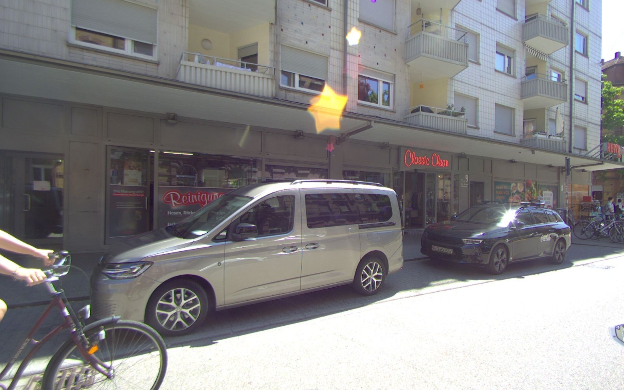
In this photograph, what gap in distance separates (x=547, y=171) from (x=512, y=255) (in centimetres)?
1471

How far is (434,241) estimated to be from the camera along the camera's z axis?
761 centimetres

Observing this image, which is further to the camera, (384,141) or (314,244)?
(384,141)

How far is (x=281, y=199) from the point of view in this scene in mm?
4462

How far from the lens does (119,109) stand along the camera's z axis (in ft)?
25.5

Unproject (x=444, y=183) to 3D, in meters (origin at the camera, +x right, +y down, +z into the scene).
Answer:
(6.10, -0.64, 14.95)

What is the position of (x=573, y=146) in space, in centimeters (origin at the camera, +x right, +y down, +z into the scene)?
(1555, -294, 1924)

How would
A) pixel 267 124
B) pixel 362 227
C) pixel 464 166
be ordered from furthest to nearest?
pixel 464 166 > pixel 267 124 > pixel 362 227

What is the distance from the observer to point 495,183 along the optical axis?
52.0 ft

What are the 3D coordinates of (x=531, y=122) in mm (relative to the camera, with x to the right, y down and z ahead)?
(12323, -4078, 18152)

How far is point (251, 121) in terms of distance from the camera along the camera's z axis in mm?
9325

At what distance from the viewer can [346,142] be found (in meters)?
11.1

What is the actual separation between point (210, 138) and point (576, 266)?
9.82 metres

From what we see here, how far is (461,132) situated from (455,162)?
132 inches

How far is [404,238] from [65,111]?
7.93 m

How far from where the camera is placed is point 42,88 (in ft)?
22.1

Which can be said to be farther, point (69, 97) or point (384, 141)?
point (384, 141)

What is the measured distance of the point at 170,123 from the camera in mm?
8406

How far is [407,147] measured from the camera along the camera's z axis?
1266cm

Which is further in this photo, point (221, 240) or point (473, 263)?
point (473, 263)

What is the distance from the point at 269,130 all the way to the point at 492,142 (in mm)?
9016

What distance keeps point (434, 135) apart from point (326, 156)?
4011 mm

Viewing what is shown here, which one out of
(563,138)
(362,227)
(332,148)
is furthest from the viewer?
(563,138)
